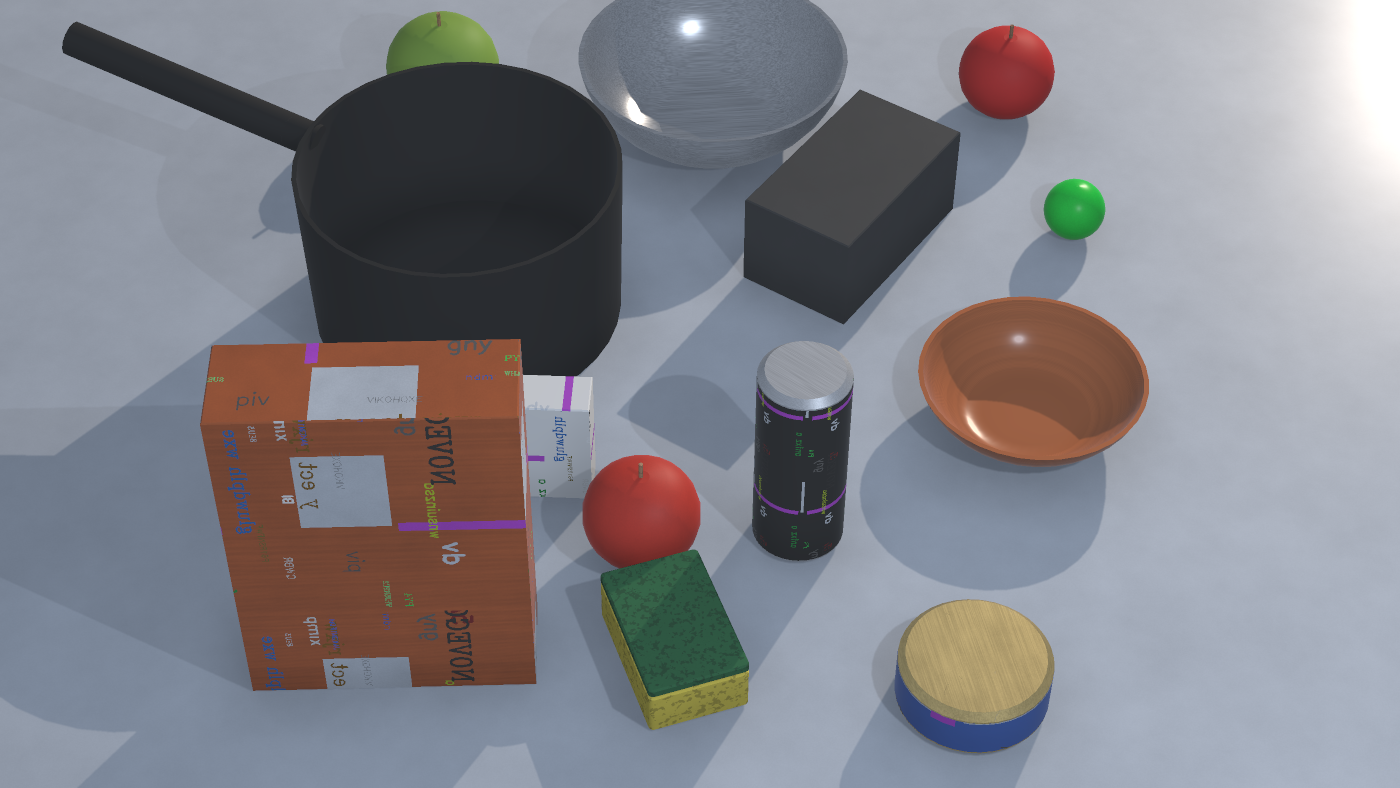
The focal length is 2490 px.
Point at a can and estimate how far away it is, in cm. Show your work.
Position in the image: (974, 676)
Edge pixels: (896, 662), (1050, 689)
Span in pixels = sqrt((1050 - 896)^2 + (689 - 662)^2) = 156 px
Actual span ≈ 8.3 cm
Distance = focal length * actual span / span in pixels = 2490 * 8.3 / 156 = 132.5 cm
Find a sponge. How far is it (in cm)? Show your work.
Position in the image: (674, 639)
Edge pixels: (643, 562), (706, 714)
Span in pixels = sqrt((706 - 643)^2 + (714 - 562)^2) = 165 px
Actual span ≈ 9.4 cm
Distance = focal length * actual span / span in pixels = 2490 * 9.4 / 165 = 141.9 cm
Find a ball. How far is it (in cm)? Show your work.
Position in the image: (1074, 209)
Edge pixels: (1044, 209), (1104, 209)
Span in pixels = 1104 - 1044 = 60 px
Actual span ≈ 3.8 cm
Distance = focal length * actual span / span in pixels = 2490 * 3.8 / 60 = 157.7 cm
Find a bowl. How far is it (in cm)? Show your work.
Position in the image: (1033, 380)
Edge pixels: (920, 382), (1148, 382)
Span in pixels = 1148 - 920 = 228 px
Actual span ≈ 13.7 cm
Distance = focal length * actual span / span in pixels = 2490 * 13.7 / 228 = 149.6 cm
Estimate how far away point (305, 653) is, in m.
1.351
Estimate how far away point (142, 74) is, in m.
1.545
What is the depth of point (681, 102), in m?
1.727
